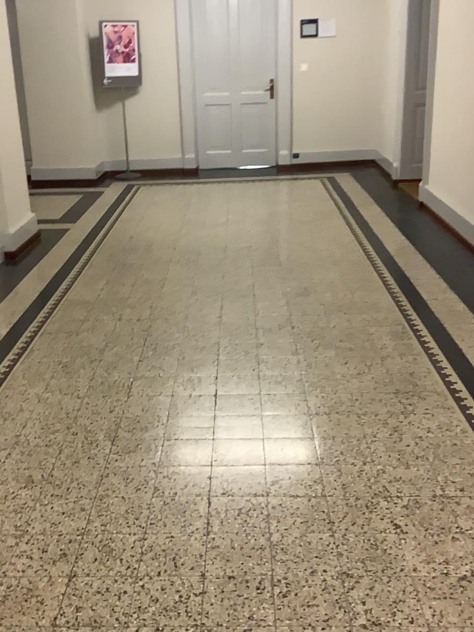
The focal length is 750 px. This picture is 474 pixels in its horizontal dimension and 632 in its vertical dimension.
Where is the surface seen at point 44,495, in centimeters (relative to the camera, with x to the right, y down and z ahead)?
(-68, 63, 265)

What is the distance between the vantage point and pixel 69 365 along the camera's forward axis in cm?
370

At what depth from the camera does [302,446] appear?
2.93 meters

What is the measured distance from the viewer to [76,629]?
2038mm

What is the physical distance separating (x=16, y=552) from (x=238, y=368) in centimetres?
153

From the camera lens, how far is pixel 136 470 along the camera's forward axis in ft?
9.15

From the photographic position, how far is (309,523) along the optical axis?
97.2 inches

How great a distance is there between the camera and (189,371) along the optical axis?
3592 millimetres

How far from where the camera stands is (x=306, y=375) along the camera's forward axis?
139 inches

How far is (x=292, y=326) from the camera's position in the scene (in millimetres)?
4131

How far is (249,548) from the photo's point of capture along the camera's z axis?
2.35 meters

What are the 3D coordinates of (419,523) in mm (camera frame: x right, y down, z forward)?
(579, 662, 2455)

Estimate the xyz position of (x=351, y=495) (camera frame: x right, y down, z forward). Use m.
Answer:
(0.39, 0.61, 2.61)
